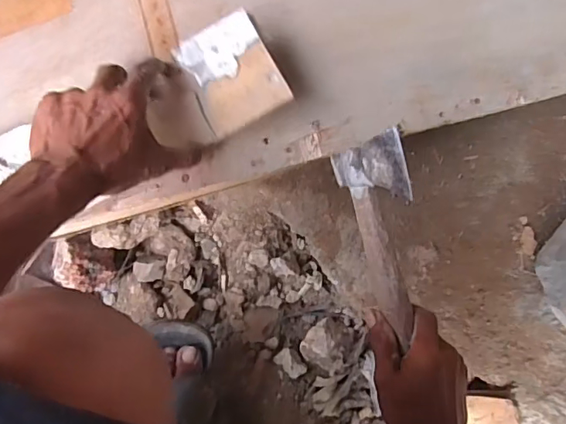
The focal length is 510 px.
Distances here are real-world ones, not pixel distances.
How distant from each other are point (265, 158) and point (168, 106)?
0.358 ft

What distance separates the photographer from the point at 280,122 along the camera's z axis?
0.539 metres

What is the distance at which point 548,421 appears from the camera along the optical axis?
0.634 meters

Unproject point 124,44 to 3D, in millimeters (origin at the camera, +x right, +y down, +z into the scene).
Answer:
(-163, -177, 535)

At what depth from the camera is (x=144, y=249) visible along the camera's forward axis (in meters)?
0.636

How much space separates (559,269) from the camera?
0.567m

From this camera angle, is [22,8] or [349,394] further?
[349,394]

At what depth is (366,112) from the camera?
0.543 meters

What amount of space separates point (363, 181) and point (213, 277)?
0.286 metres

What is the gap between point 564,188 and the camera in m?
0.625

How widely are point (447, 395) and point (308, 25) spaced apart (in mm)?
399

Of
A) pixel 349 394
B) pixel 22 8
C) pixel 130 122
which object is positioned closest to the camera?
pixel 130 122

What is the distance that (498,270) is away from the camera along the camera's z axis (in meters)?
0.619

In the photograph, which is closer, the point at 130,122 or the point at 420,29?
the point at 130,122

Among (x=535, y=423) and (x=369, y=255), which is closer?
(x=369, y=255)

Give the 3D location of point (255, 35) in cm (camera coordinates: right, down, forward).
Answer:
(-2.6, -17.7, 49.5)

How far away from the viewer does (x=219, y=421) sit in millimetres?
626

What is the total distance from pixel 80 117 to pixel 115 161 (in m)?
0.046

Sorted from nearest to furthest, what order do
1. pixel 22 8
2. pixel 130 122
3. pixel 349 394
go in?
1. pixel 130 122
2. pixel 22 8
3. pixel 349 394

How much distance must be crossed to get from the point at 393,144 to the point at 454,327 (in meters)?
0.338

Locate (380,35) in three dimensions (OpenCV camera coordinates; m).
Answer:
(0.112, -0.202, 0.553)

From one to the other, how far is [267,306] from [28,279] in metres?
0.265

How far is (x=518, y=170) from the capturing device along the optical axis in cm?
61.8
